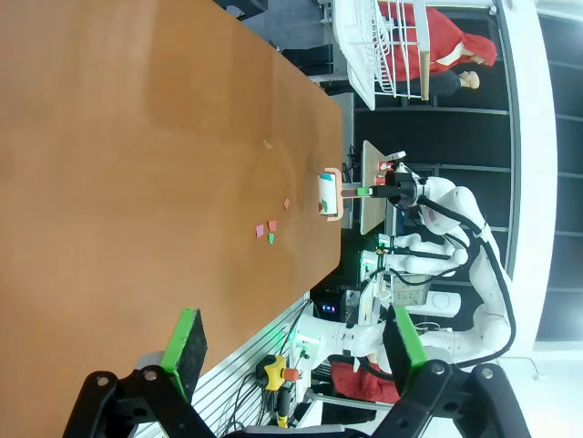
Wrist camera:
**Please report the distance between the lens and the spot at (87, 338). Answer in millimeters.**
287 mm.

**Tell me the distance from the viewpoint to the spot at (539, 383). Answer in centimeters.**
257.9 cm.

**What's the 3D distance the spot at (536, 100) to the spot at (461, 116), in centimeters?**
97.1 cm.

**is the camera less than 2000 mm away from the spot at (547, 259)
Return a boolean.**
False

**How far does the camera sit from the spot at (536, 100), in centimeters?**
276.7 cm.

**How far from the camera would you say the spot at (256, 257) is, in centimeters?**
63.5 cm.

